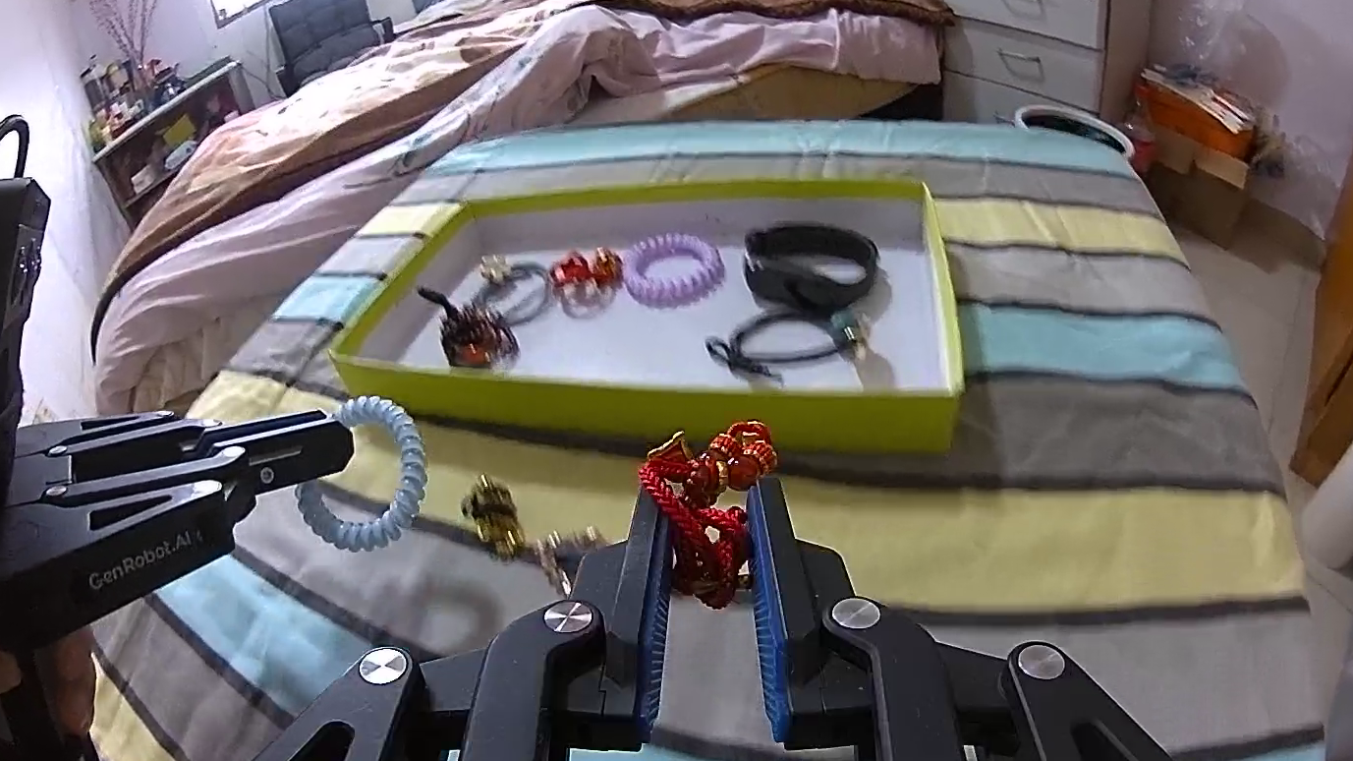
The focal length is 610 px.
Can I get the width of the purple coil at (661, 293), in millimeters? 51 millimeters
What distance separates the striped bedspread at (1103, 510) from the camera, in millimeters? 175 millimeters
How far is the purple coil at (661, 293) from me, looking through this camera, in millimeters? 294 millimeters
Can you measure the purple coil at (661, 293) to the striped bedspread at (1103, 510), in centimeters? 21.8 centimeters
